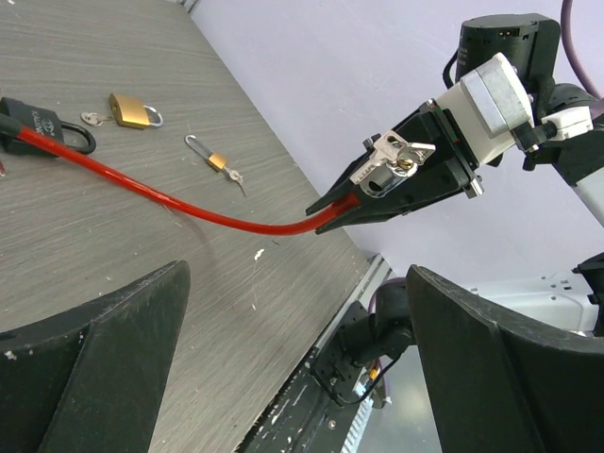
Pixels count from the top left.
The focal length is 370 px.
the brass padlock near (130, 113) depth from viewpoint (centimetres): 49.1
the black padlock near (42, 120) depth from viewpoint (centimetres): 38.1
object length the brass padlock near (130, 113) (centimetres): 7.4
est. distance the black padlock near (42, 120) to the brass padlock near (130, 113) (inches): 4.9
